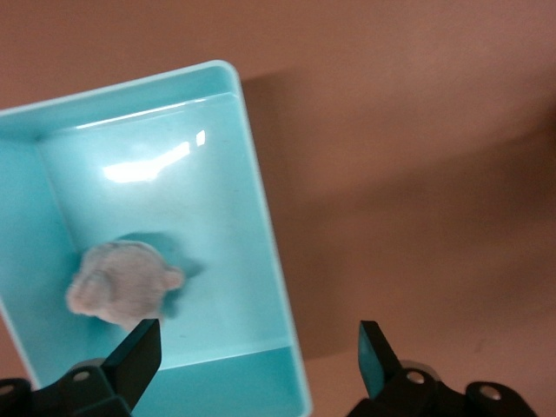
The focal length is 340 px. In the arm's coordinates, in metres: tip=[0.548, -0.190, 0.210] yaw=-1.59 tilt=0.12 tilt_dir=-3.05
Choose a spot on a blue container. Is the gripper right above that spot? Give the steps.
Blue container: pixel (261, 252)
Going straight down, the gripper lands at: (268, 228)
Offset right in the picture ≈ -0.008 m
Offset up in the picture ≈ -0.027 m
Picture right, in the arm's axes = (cos(yaw), sin(yaw)) = (cos(-1.59), sin(-1.59)) = (-0.019, -1.000)
Picture up, in the arm's axes = (-sin(yaw), cos(yaw)) = (1.000, -0.019)
Move = offset right · picture right + offset up · picture up = -0.008 · (-0.019, -1.000) + (-0.027) · (1.000, -0.019) = (-0.027, 0.009) m
New position = tip + move = (0.548, -0.190) + (-0.027, 0.009) = (0.521, -0.181) m
Distance to move = √((-0.027)² + 0.009²) = 0.028 m
Lined up (within 0.02 m)? 0.028 ≥ 0.02, so no
